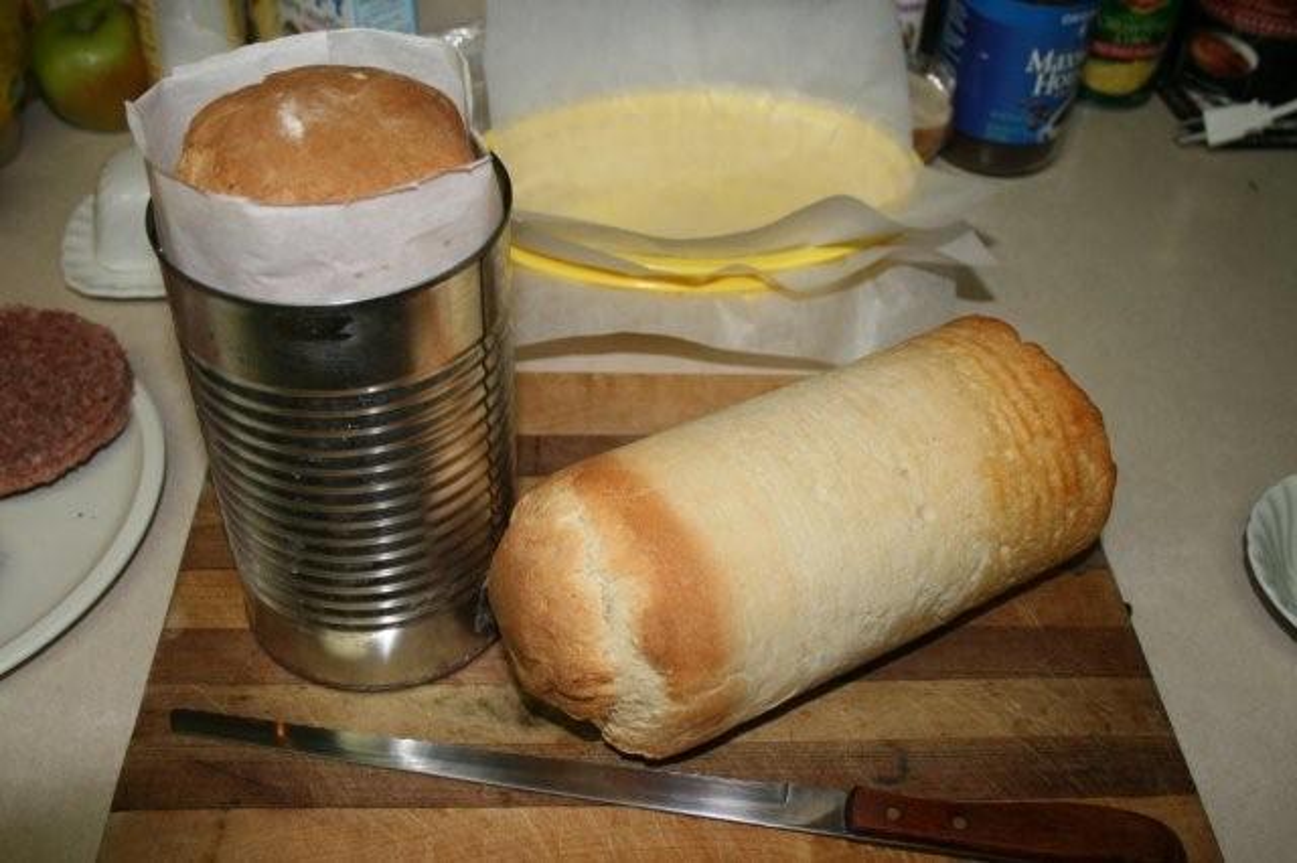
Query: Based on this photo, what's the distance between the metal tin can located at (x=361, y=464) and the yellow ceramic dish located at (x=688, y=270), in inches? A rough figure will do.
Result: approximately 10 in
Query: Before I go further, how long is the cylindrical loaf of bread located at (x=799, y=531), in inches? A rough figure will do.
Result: approximately 9 in
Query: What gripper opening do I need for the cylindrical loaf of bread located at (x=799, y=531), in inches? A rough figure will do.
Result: approximately 4 in
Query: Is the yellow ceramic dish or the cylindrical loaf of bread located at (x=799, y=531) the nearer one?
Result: the cylindrical loaf of bread
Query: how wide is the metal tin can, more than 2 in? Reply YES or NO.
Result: YES
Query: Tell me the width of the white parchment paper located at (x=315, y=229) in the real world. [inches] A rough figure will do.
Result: approximately 4 in
